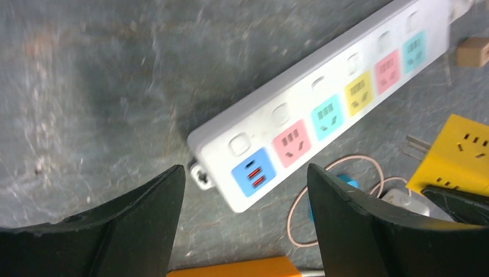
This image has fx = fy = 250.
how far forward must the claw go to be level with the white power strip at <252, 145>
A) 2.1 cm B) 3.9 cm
B) 3.9 cm
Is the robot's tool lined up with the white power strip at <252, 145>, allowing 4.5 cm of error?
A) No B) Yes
B) Yes
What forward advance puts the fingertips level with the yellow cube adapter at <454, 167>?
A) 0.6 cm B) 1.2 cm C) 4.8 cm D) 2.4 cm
D) 2.4 cm
